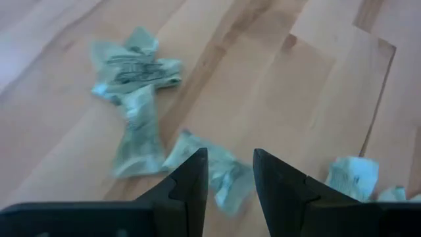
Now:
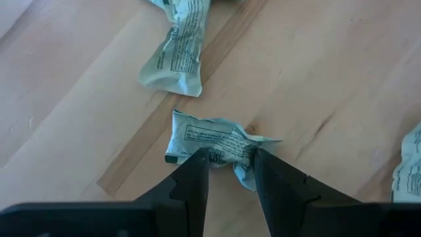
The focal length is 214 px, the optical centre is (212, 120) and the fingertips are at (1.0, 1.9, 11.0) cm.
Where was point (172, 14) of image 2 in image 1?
[125, 111]
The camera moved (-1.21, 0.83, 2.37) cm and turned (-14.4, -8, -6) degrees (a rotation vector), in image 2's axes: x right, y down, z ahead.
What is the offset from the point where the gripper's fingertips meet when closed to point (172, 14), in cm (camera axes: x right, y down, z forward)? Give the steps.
In image 1: (125, 111)
Lens distortion: small
Without the rotation = (125, 111) rotated by (14.4, 8, 6) degrees = (159, 49)
Disparity in y = 49 - 14 = 35 px
Pixels from centre = 49 - 120 = -71 px
Depth = (focal length · move down - pixels from centre · move ahead) / disparity = (214 · 0.83 - (-71) · 2.37) / 35 = (177.62 - (-168.27)) / 35 = 345.89 / 35 = 9.9 cm
Right of the camera = (x - centre x) · depth / focal length = (172 - 212) · 9.9 / 214 = -1.9 cm
Down from the camera = (y - centre y) · depth / focal length = (14 - 120) · 9.9 / 214 = -4.9 cm
From the fingertips = (right, down, depth) - fingertips = (-1.9, -4.9, 9.9) - (1.0, 1.9, 11.0) = (-2.9, -6.8, -1.1) cm
Is that point where the fingertips would close? no
